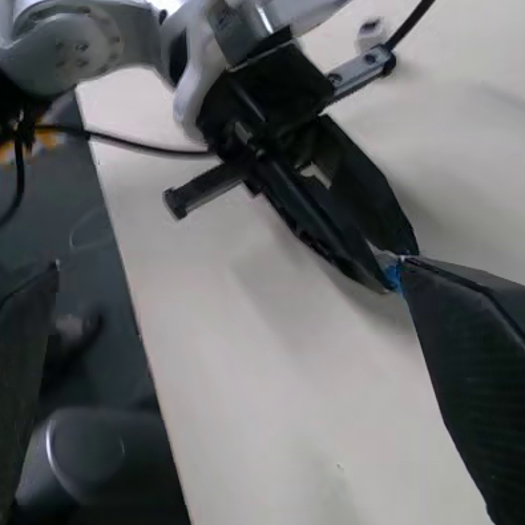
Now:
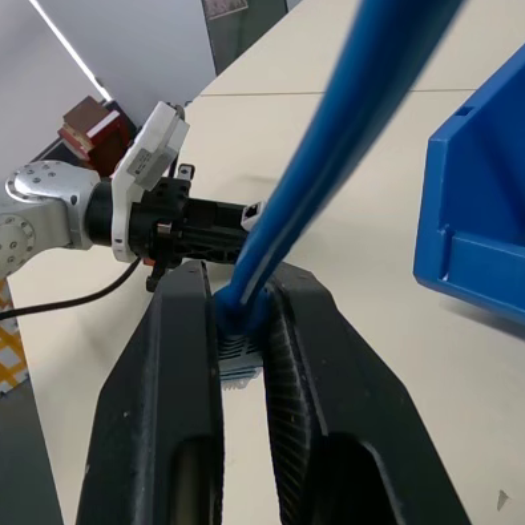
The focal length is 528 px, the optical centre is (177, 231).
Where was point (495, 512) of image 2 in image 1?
out of view
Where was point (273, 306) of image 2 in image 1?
on the gripper
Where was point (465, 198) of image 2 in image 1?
out of view
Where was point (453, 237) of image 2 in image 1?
out of view
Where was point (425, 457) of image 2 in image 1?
on the gripper
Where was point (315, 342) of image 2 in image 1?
on the gripper
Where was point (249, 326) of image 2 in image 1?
on the gripper
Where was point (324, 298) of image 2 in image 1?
on the gripper
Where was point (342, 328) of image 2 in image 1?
on the gripper
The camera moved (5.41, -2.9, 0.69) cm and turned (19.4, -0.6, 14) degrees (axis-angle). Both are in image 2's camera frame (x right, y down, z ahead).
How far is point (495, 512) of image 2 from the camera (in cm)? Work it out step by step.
Match in image 1: out of view, so can't triangulate
Depth by eye ≈ 17.3 cm
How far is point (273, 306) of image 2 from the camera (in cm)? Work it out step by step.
Match in image 1: it moves with the camera, so can't triangulate
Depth by eye ≈ 7.9 cm
